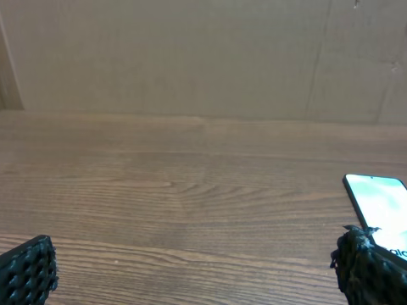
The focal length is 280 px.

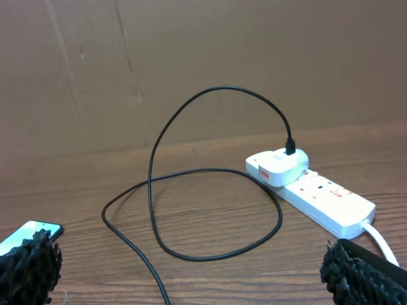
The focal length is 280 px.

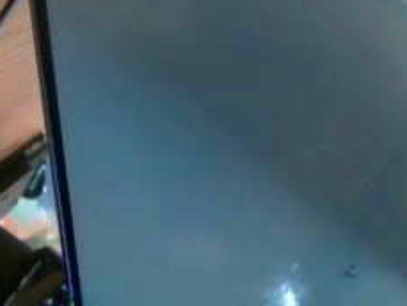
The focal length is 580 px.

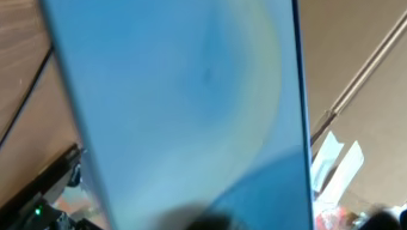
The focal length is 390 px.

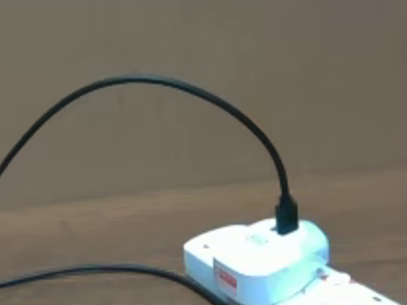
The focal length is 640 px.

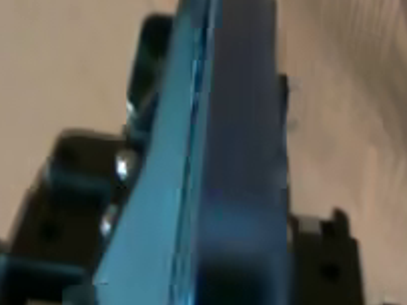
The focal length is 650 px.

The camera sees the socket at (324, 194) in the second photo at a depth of 0.36 meters.
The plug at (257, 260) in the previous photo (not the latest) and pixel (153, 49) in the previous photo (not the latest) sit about 0.27 meters from each other.
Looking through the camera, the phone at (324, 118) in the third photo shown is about 0.08 meters away.
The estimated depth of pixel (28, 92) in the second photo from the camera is 0.61 meters.
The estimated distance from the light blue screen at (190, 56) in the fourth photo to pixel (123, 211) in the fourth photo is 0.06 meters.
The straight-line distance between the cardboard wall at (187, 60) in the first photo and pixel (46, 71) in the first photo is 0.32 meters.
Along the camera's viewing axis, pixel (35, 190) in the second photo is 0.53 meters out.
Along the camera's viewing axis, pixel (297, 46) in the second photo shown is 0.54 meters out.
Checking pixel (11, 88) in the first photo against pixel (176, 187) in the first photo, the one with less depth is pixel (176, 187) in the first photo.
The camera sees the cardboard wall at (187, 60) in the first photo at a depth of 0.56 meters.
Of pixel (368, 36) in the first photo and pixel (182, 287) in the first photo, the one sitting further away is pixel (368, 36) in the first photo.
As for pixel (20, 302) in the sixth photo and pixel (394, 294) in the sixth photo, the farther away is pixel (394, 294) in the sixth photo.
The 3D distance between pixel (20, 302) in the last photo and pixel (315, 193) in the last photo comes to 0.41 meters.
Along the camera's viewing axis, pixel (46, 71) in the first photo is 0.60 meters out.
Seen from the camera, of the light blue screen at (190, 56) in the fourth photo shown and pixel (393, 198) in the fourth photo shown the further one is pixel (393, 198) in the fourth photo shown.
